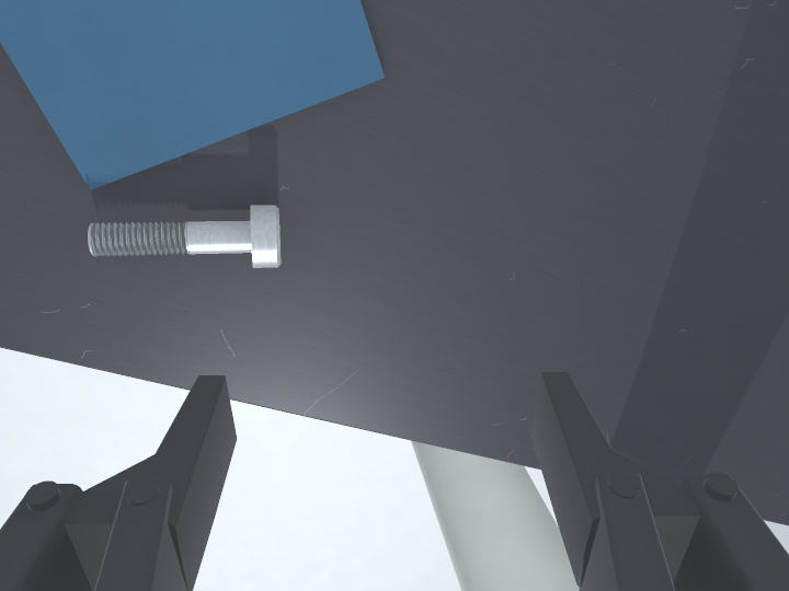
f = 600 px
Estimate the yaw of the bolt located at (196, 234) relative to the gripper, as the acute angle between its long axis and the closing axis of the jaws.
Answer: 3 deg
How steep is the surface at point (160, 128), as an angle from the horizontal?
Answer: 0 deg
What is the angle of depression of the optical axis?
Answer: 61 deg
